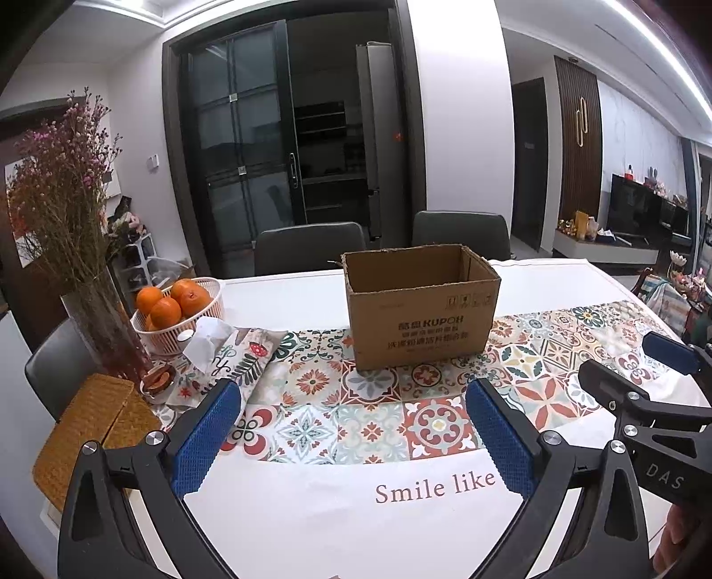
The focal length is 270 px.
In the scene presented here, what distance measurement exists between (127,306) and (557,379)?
230.2 centimetres

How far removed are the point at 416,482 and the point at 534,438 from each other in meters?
0.267

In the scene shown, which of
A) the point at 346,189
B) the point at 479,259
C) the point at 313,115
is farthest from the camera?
the point at 346,189

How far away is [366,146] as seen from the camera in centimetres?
152.2

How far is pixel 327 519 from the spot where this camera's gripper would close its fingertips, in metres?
0.237

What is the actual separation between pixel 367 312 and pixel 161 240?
6.149 feet

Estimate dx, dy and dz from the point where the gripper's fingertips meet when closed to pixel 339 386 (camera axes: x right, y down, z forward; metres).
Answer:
(-0.021, 0.097, 0.288)

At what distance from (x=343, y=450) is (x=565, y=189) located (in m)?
3.064

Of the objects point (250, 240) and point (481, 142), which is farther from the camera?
point (250, 240)

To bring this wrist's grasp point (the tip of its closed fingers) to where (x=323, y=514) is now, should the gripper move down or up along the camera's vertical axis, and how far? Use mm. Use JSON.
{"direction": "down", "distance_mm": 206}

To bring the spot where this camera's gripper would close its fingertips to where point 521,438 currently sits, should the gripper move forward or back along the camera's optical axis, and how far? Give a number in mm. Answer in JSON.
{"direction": "back", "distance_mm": 64}

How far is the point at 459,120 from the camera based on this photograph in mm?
1204

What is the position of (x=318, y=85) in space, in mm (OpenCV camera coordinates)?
(-214, -1344, 1289)

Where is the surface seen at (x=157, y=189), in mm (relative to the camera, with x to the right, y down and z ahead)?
(-1313, -766, 1378)

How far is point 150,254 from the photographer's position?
60.56 inches

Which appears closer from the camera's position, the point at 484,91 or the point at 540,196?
the point at 484,91

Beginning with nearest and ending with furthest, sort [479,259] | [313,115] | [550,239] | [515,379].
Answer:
1. [515,379]
2. [479,259]
3. [313,115]
4. [550,239]

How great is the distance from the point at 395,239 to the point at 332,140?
0.798m

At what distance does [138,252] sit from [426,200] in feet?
6.153

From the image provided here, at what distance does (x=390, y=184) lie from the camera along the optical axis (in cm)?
163.7

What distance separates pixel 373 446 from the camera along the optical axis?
12.64 inches

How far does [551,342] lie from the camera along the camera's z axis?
0.437 meters

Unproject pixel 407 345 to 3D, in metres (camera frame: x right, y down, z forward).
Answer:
(0.084, 0.066, 0.416)

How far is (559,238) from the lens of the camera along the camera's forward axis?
7.124 feet

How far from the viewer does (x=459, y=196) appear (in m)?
1.444

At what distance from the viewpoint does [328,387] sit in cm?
41.5

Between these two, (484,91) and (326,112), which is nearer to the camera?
(484,91)
